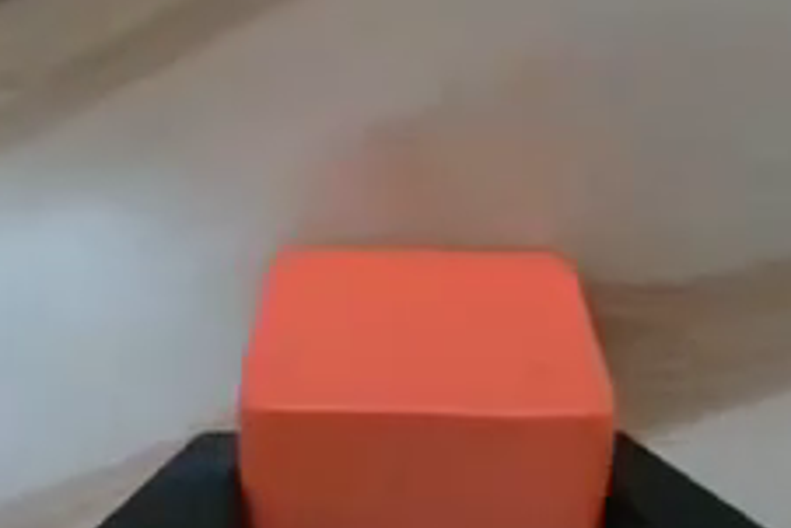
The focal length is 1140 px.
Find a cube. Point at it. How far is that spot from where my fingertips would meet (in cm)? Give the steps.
Where the fingertips would meet: at (411, 495), depth ≈ 11.0 cm
Cube: at (428, 470), depth ≈ 8.9 cm
Forward = object depth − fingertip depth = 8.9 − 11.0 = -2.1 cm
Right of the fingertips ≈ 0.0 cm
Down from the fingertips ≈ -0.6 cm
Straight-line distance = √(forward² + right² + down²) = √((-2.1)² + 0.0² + (-0.6)²) = 2.2 cm
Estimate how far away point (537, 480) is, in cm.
8.9
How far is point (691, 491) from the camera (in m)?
0.09
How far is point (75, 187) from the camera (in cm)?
11.7
